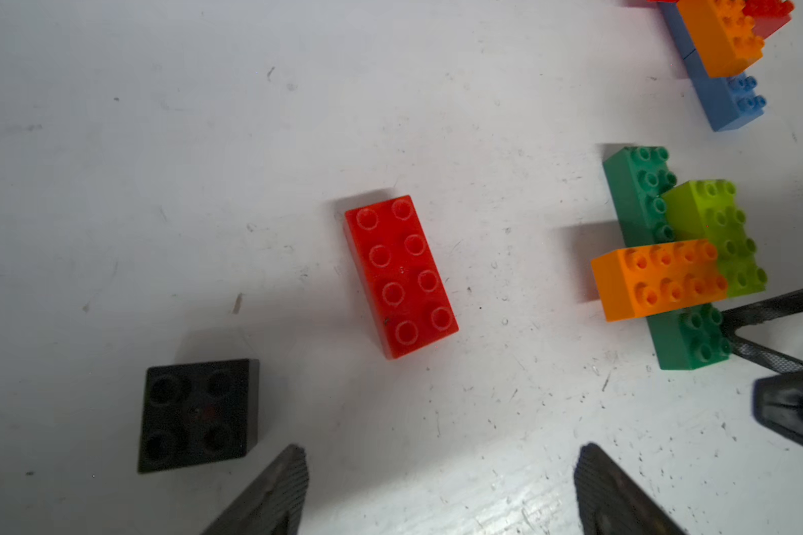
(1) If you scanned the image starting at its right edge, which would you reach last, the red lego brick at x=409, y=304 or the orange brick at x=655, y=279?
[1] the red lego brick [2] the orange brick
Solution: [1]
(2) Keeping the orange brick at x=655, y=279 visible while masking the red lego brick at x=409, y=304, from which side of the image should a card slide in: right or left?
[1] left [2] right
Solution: [1]
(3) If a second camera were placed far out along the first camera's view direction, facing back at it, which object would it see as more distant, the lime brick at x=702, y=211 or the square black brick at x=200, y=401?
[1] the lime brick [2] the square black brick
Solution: [2]
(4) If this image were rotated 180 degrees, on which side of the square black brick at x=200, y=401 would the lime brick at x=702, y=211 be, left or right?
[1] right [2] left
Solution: [2]
